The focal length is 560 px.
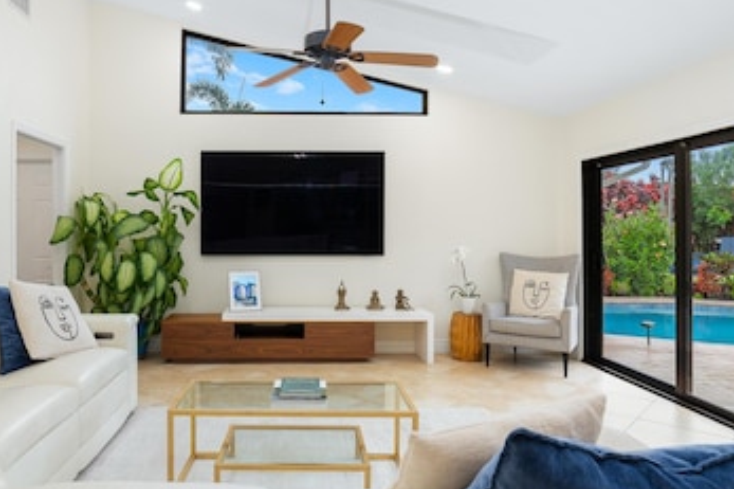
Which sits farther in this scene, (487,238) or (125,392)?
(487,238)

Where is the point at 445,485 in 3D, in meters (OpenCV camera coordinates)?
(0.14, 0.45, 1.08)

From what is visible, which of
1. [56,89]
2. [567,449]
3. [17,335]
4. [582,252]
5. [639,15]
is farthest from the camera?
[582,252]

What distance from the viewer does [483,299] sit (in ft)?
18.2

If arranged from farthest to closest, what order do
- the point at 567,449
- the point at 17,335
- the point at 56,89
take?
the point at 56,89 → the point at 17,335 → the point at 567,449

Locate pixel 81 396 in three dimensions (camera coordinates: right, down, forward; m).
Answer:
(-1.35, 0.72, 2.49)

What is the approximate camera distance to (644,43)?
3671 millimetres

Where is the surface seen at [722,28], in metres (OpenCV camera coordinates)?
(1.93, -1.20, 3.34)

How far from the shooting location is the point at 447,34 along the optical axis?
4207mm

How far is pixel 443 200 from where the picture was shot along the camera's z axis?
5.53 m

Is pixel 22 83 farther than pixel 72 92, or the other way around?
pixel 72 92

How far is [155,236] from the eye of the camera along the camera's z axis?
4.85 m

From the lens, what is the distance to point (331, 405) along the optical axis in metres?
2.65

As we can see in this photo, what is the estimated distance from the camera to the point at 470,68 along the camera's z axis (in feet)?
15.5

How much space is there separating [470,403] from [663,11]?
2.65 meters

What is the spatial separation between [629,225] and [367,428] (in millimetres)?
2986

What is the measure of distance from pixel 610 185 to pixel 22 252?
5176 millimetres

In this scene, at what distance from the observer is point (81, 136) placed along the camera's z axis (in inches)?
189

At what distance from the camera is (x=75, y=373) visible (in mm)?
2591

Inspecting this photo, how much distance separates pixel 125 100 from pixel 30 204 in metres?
1.30

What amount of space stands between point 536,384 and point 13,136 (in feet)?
14.1

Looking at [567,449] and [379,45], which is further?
[379,45]

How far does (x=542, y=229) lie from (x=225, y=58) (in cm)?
349
